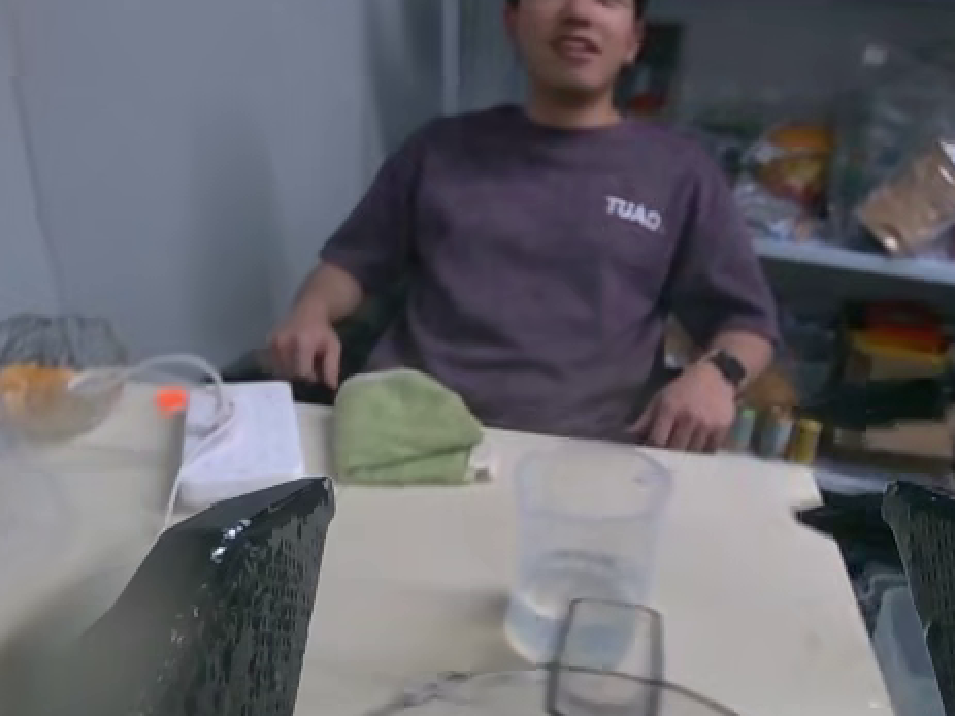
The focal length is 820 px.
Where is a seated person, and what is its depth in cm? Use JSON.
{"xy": [570, 254], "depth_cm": 99.4}
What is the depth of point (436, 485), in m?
0.657
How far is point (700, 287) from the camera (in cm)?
104.2
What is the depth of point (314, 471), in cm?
65.4
